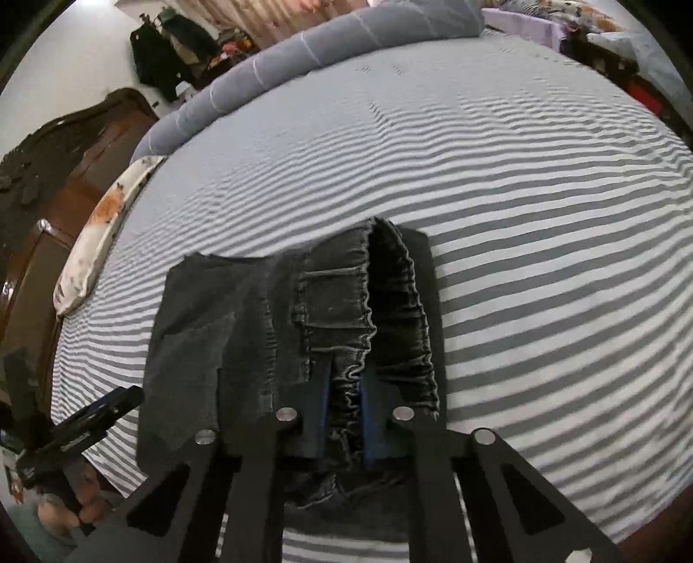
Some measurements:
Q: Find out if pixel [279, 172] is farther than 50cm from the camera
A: no
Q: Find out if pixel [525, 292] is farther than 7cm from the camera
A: yes
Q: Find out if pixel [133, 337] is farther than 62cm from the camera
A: no
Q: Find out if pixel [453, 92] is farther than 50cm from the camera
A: no
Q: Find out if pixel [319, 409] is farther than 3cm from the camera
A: yes
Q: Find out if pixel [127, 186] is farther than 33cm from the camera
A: yes
